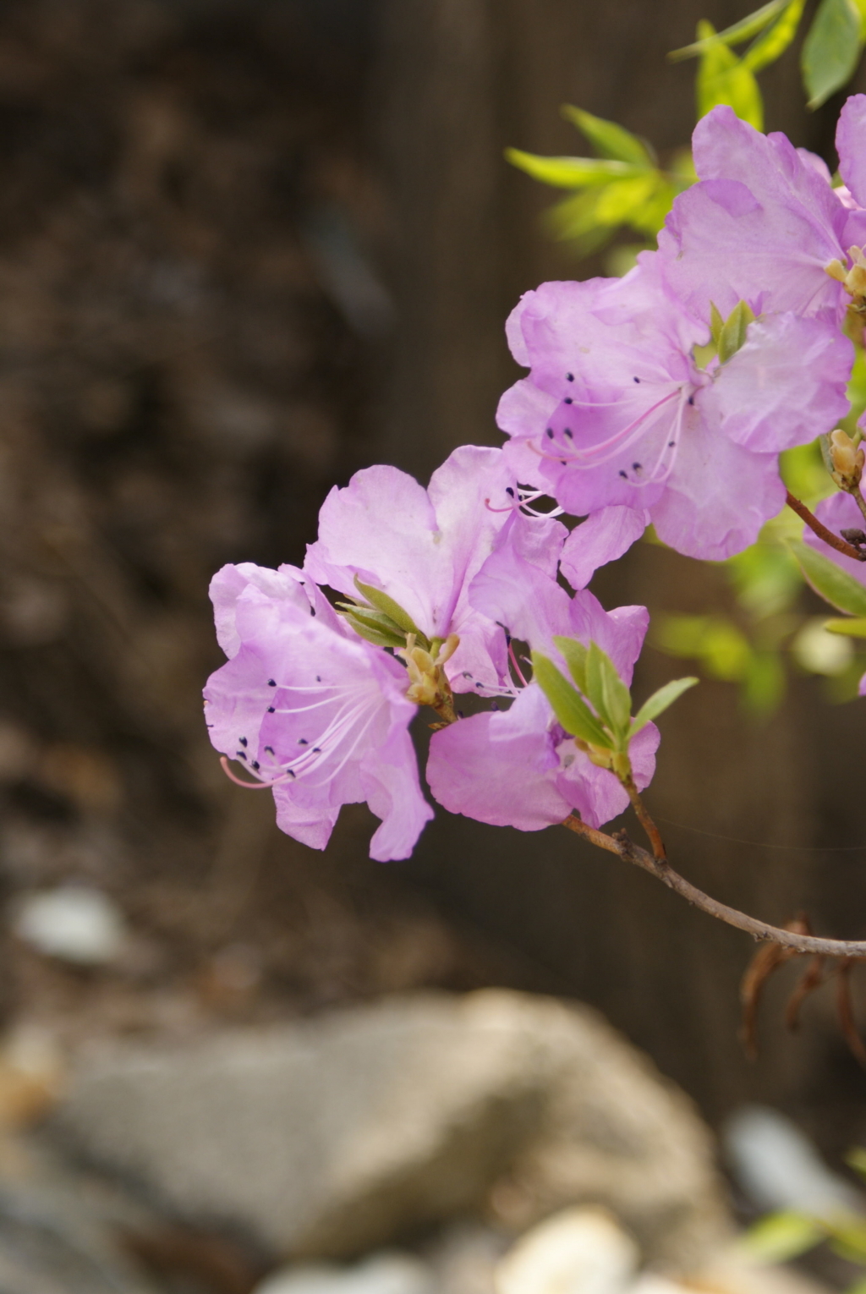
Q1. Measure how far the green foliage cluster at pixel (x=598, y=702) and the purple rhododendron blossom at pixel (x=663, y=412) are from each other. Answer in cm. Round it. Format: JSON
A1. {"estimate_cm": 5}

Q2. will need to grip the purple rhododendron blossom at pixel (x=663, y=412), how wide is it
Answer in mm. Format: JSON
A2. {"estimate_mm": 52}

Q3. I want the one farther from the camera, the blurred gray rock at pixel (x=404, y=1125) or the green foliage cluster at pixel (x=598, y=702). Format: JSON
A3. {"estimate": "blurred gray rock"}

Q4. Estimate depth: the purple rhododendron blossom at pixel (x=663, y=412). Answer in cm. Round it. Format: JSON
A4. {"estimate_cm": 28}

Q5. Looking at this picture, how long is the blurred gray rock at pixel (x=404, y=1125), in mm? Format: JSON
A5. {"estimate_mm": 315}

